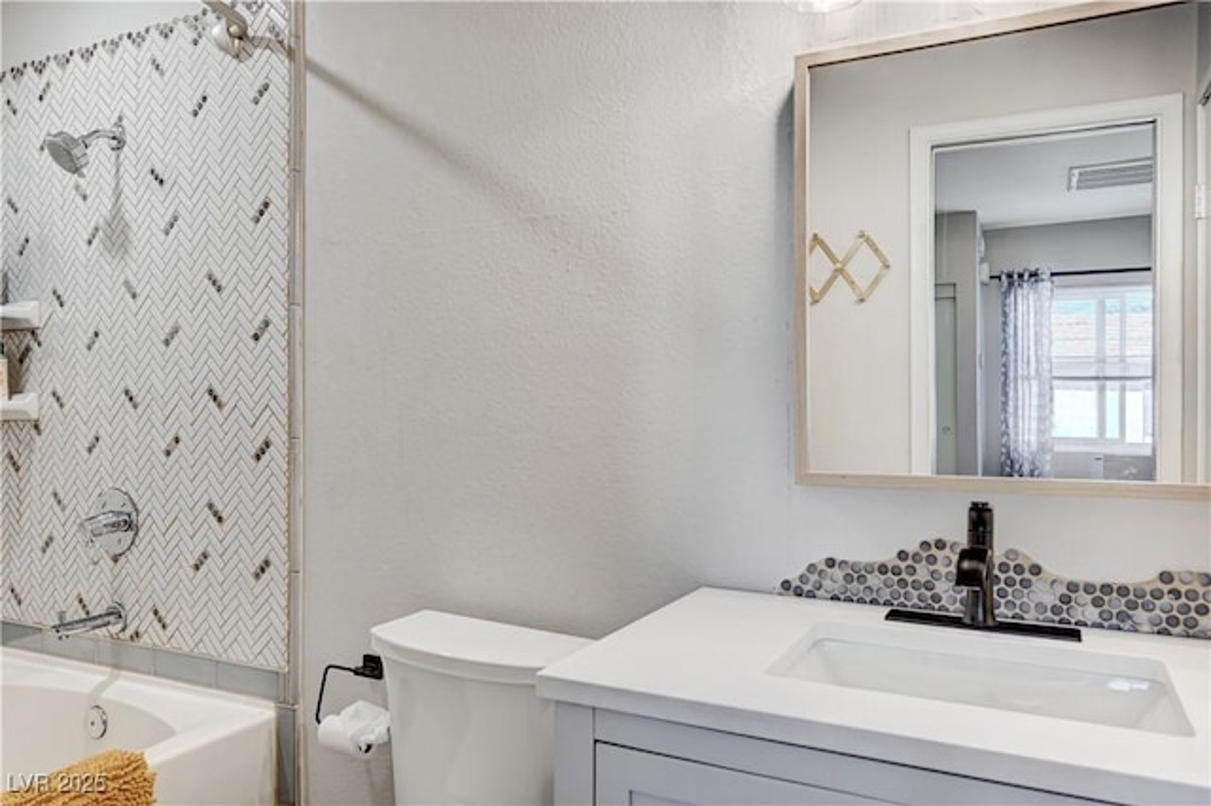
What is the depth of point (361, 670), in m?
1.668
